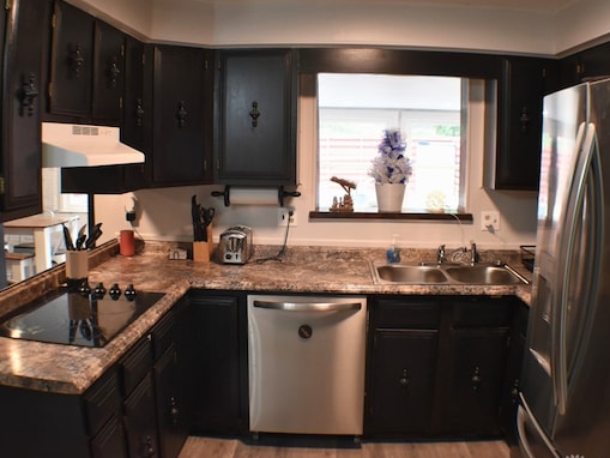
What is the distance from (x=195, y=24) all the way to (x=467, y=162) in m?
1.77

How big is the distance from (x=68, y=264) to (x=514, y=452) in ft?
6.99

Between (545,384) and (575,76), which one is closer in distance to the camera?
(545,384)

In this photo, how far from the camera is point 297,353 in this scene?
2349mm

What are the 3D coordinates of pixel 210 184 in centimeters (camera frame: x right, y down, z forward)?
(-53, -25, 260)

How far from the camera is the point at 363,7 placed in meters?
2.47

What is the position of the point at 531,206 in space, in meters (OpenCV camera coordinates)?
(1.41, -0.14, 2.88)

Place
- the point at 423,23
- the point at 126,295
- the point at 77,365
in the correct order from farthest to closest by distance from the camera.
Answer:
the point at 423,23
the point at 126,295
the point at 77,365

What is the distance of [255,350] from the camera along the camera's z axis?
2362 millimetres

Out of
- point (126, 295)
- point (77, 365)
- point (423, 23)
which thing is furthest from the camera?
point (423, 23)

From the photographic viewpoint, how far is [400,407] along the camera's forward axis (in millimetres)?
2408

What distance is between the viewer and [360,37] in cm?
247

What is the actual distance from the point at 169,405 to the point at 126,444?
41cm

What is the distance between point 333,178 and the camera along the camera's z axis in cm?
291

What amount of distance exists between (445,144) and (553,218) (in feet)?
7.84

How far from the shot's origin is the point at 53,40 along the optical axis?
1.73 m

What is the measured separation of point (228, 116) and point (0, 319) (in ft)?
4.77

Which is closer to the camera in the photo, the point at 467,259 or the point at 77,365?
the point at 77,365

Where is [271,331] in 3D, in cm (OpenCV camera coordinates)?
(-17, 52, 234)

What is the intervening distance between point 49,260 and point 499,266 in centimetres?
242

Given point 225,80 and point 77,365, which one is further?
point 225,80

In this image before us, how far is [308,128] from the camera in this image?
2829mm

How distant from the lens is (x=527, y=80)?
2.56 metres
